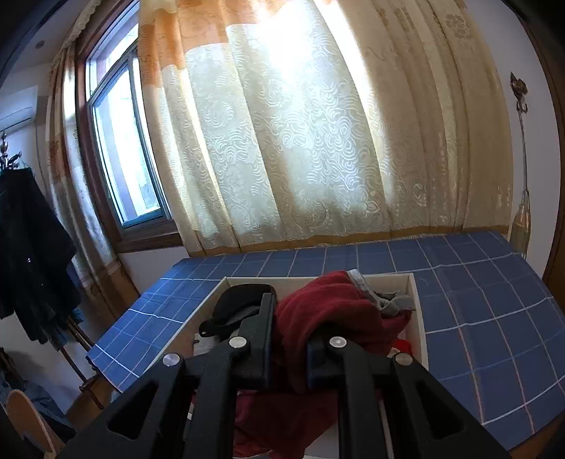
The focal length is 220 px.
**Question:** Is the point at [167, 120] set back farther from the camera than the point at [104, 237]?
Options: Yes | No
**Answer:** No

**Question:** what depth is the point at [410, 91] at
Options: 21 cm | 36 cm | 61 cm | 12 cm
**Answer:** 36 cm

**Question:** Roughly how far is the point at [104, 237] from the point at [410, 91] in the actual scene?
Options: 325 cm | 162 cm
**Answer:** 162 cm

